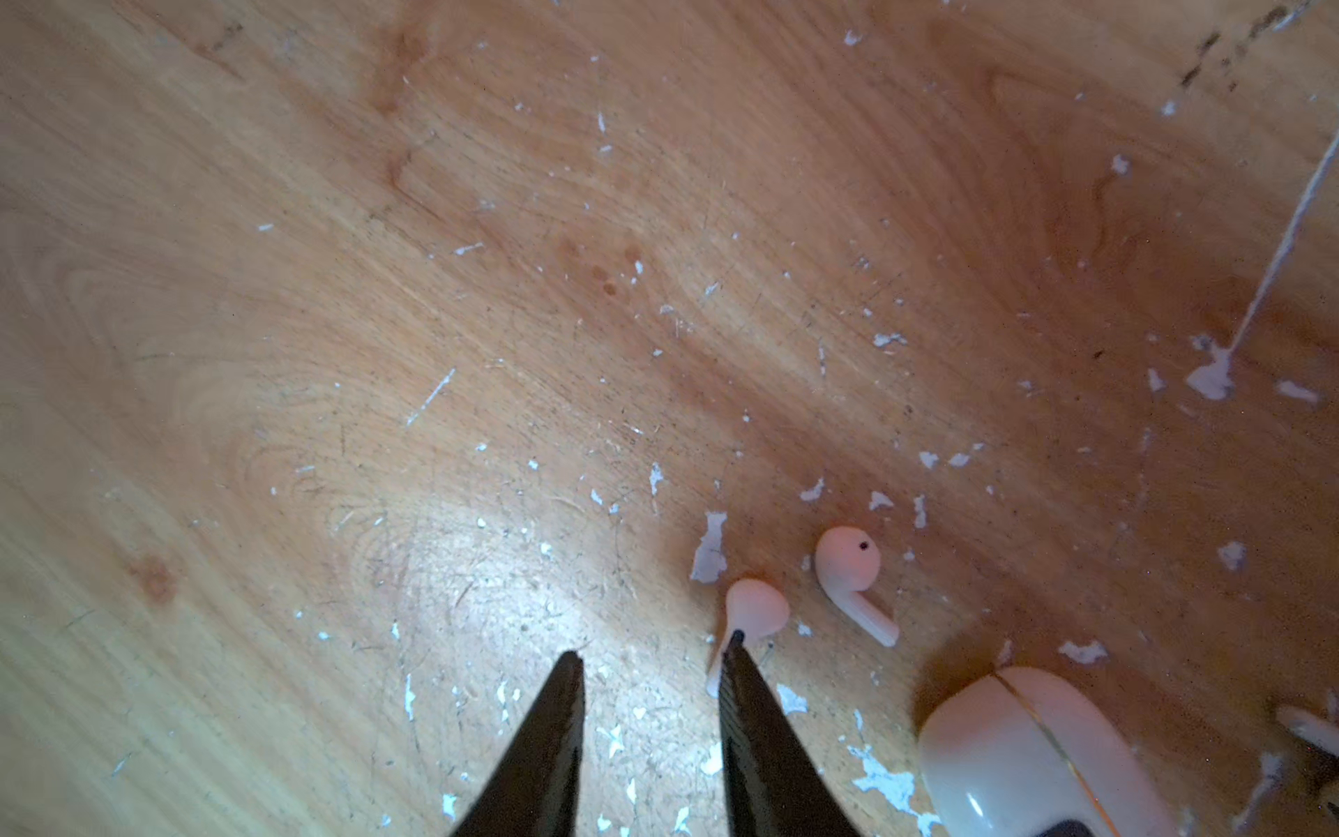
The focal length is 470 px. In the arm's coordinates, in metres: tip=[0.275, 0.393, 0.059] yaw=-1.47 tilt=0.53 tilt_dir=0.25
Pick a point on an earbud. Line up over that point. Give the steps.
Earbud: at (848, 553)
Where the gripper would land: (670, 606)
Gap right in the picture: about 0.047 m
Gap up in the picture: about 0.017 m
Picture right, in the arm's axes = (cos(yaw), sin(yaw)) = (cos(-1.47), sin(-1.47)) = (0.101, -0.995)
Picture up, in the arm's axes = (-sin(yaw), cos(yaw)) = (0.995, 0.101)
Move = gap right * picture right + gap up * picture up = 0.047 * (0.101, -0.995) + 0.017 * (0.995, 0.101) = (0.022, -0.045) m
Target = tip + move = (0.275, 0.393) + (0.022, -0.045) = (0.297, 0.348) m
Distance to move = sqrt(0.022^2 + (-0.045)^2) = 0.050 m
Lined up already (within 0.02 m)? 0.050 >= 0.02, so no
